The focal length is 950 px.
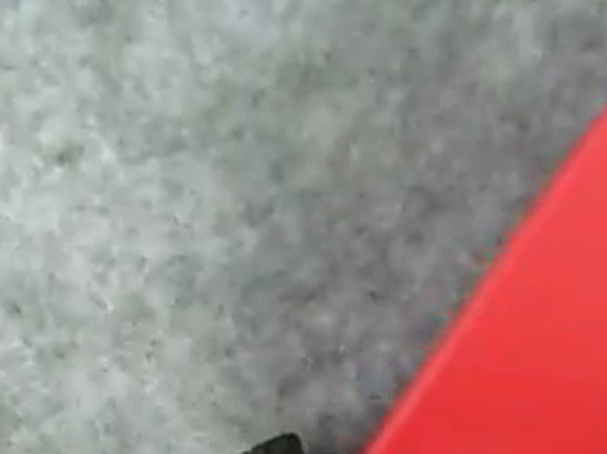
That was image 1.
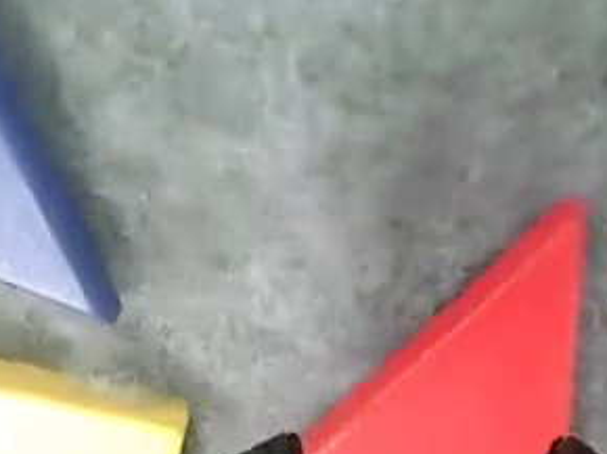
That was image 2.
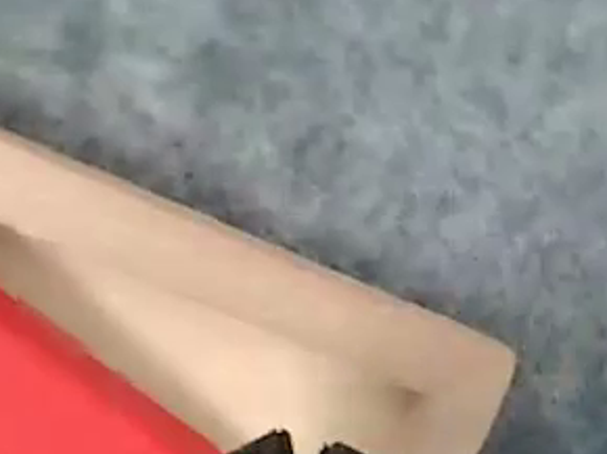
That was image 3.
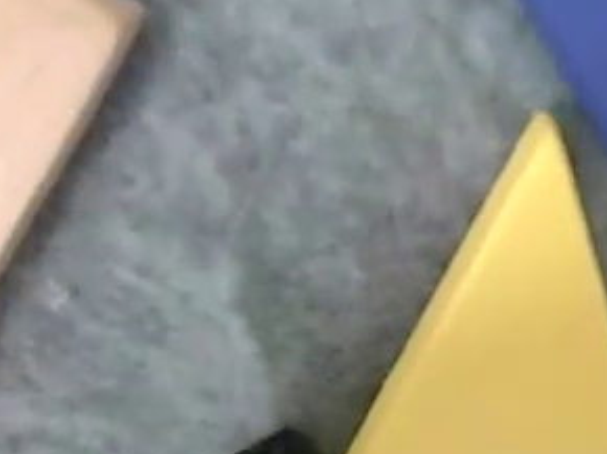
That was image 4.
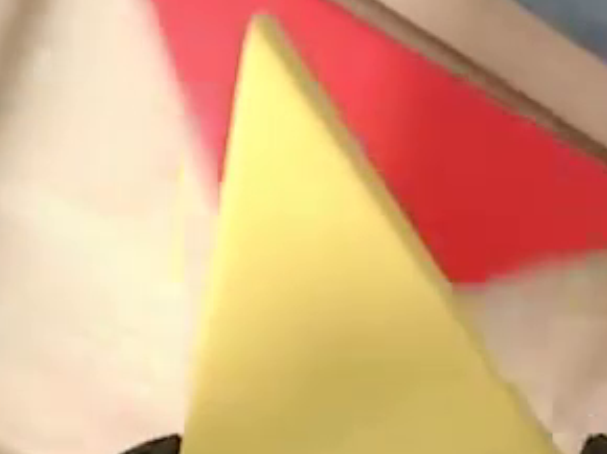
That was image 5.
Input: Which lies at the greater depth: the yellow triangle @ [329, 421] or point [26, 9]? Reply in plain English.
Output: Point [26, 9].
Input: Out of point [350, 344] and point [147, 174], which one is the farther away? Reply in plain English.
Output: Point [147, 174] is further.
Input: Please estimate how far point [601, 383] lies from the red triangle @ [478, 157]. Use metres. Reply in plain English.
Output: Roughly 0.045 m in a straight line.
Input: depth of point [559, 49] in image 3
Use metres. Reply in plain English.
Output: Roughly 0.130 m.
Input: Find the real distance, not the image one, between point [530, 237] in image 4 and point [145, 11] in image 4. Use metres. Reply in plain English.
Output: Roughly 0.046 m in a straight line.
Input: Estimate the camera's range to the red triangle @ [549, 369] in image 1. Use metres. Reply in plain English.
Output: Estimated at 0.109 m.
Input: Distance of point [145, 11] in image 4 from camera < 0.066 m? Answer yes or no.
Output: No.
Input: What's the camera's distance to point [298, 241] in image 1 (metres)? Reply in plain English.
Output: 0.115 m.
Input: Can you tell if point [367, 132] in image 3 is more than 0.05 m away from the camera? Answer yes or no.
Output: Yes.
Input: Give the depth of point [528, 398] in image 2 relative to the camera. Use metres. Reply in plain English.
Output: I'd estimate 0.133 m.
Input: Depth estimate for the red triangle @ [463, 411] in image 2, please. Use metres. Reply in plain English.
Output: Maybe 0.134 m.
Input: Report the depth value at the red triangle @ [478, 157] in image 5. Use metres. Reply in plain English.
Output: 0.152 m.
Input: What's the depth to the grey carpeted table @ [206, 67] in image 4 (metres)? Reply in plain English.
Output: Roughly 0.102 m.
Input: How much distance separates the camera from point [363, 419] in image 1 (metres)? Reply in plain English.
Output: Approximately 0.120 m.
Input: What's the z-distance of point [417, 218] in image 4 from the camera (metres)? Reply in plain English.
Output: Approximately 0.107 m.
